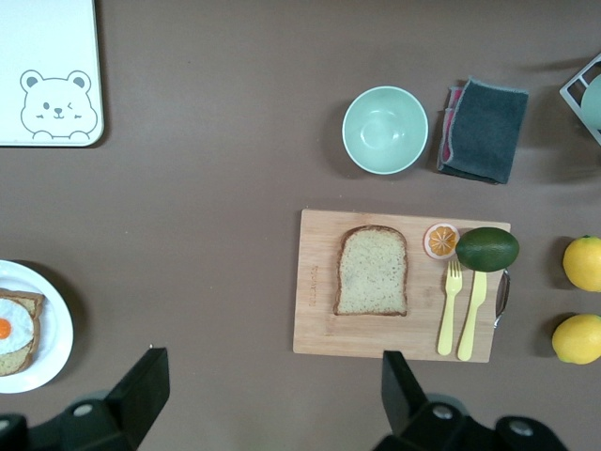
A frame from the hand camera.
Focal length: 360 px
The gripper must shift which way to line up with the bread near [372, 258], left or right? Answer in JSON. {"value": "right"}
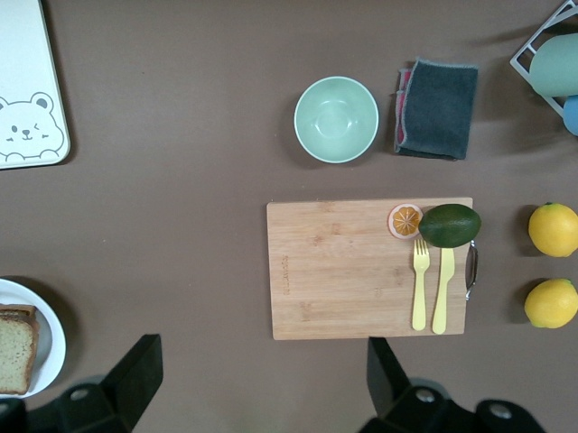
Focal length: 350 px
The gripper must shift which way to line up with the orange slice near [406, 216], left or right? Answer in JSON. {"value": "right"}
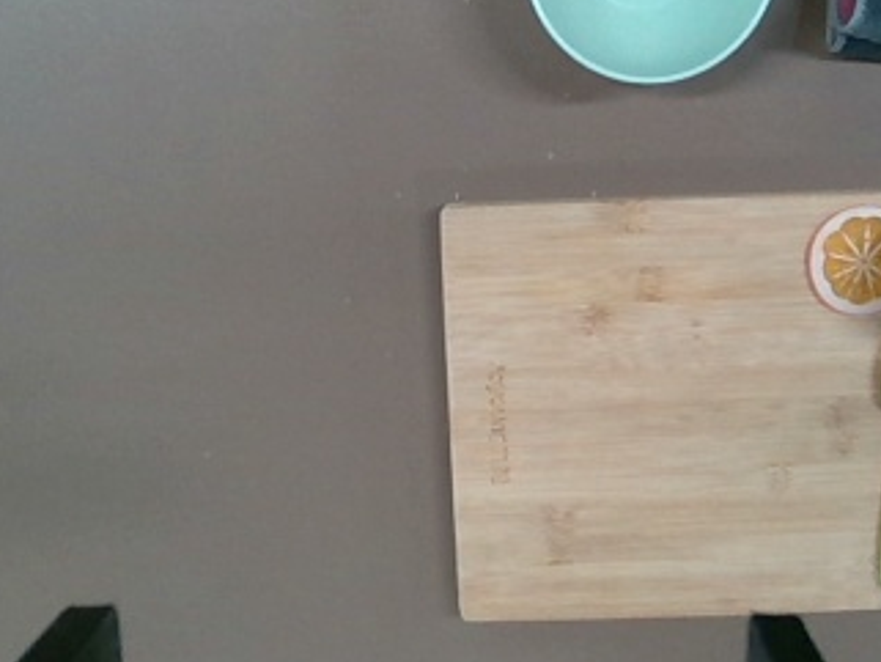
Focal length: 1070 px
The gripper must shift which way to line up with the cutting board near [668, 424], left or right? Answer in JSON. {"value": "right"}
